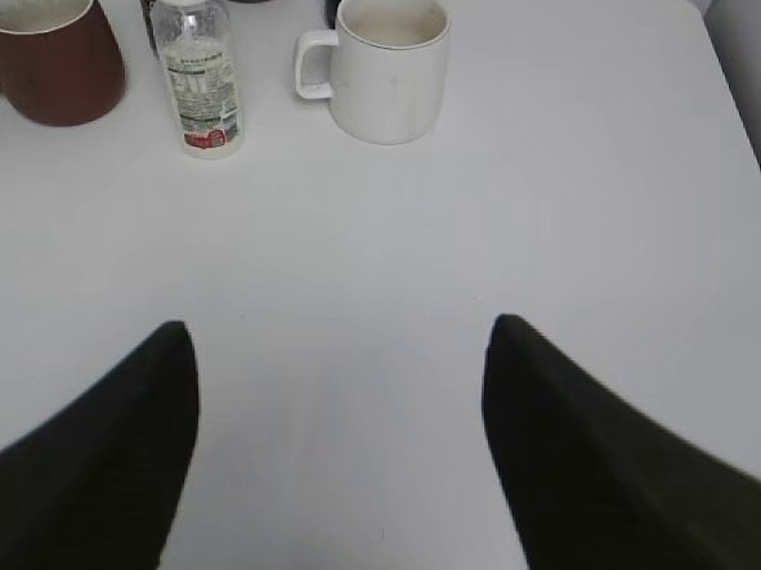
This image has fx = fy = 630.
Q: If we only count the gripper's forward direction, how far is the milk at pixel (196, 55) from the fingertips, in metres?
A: 0.308 metres
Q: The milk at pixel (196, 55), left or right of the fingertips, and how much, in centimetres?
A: left by 8.7 centimetres
